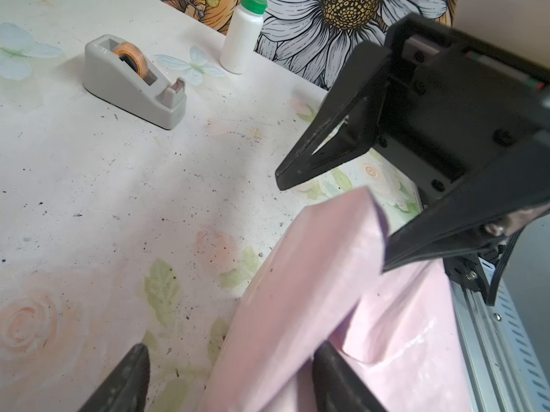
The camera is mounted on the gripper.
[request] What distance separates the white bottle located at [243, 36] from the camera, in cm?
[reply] 43.2 cm
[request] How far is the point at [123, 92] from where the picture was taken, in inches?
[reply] 11.5 in
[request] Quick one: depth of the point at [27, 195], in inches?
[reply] 7.9 in
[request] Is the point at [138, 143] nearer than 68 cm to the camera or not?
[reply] Yes
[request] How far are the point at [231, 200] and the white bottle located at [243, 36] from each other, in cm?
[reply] 28.2 cm
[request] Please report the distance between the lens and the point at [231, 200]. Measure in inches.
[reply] 11.9 in
